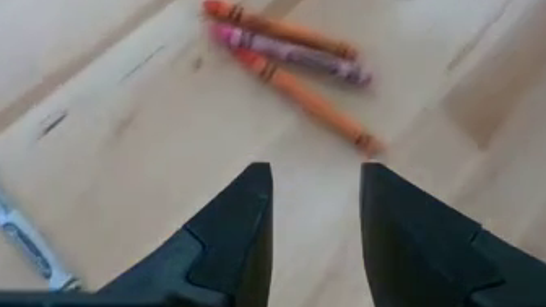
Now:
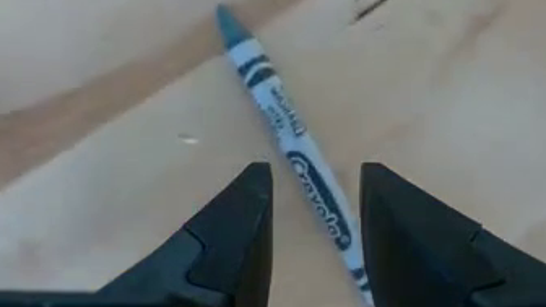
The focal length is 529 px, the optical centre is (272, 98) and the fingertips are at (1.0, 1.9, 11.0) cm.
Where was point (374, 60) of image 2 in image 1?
[57, 157]
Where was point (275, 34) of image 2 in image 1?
out of view
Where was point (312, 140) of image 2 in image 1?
[19, 214]
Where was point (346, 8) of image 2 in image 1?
[35, 128]
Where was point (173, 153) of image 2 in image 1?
out of view
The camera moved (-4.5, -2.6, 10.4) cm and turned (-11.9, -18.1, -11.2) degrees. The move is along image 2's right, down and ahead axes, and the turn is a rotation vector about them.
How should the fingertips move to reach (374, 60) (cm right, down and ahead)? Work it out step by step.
Match in image 1: (57, 157)
Lens distortion: small
Without the rotation = (57, 157) rotated by (11.9, 18.1, 11.2) degrees = (238, 22)
Parallax in x = 238 − 374 = -136 px
Pixels from centre = 238 − 272 = -34 px
Depth = (focal length × move right − pixels from centre × move ahead) / parallax = (529 × (-4.5) − (-34) × 10.4) / (-136) = (-2380.5 − (-353.6)) / (-136) = -2026.9 / (-136) = 14.9 cm
Right of the camera = (x − centre x) × depth / focal length = (374 − 272) × 14.9 / 529 = 2.9 cm
Down from the camera = (y − centre y) × depth / focal length = (60 − 98) × 14.9 / 529 = -1.1 cm
Offset = (right, down, depth) − fingertips = (2.9, -1.1, 14.9) − (1.0, 1.9, 11.0) = (1.9, -3.0, 3.9) cm
If I closed now, would that point be between the fingertips? no
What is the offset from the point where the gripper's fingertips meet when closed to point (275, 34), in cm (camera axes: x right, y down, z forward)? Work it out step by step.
Match in image 1: out of view, so can't triangulate
Estimated depth ≈ 14.7 cm
Right of the camera = (x − centre x) × depth / focal length = (275 − 272) × 14.7 / 529 = 0.1 cm
Down from the camera = (y − centre y) × depth / focal length = (34 − 98) × 14.7 / 529 = -1.8 cm
Offset = (right, down, depth) − fingertips = (0.1, -1.8, 14.7) − (1.0, 1.9, 11.0) = (-0.9, -3.7, 3.7) cm
If I closed now, would that point be between the fingertips? no
